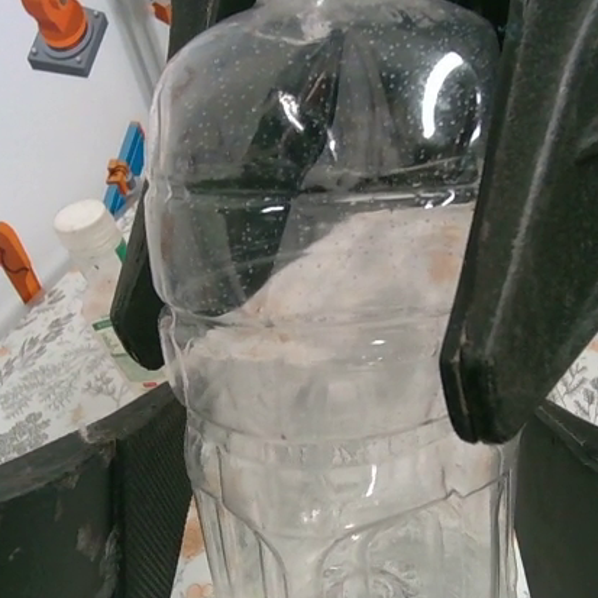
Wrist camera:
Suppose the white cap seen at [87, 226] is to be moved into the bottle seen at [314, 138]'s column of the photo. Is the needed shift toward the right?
yes

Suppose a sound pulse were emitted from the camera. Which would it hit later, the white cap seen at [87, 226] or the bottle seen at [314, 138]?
the white cap

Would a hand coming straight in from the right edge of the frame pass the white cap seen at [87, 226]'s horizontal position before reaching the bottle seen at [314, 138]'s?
no

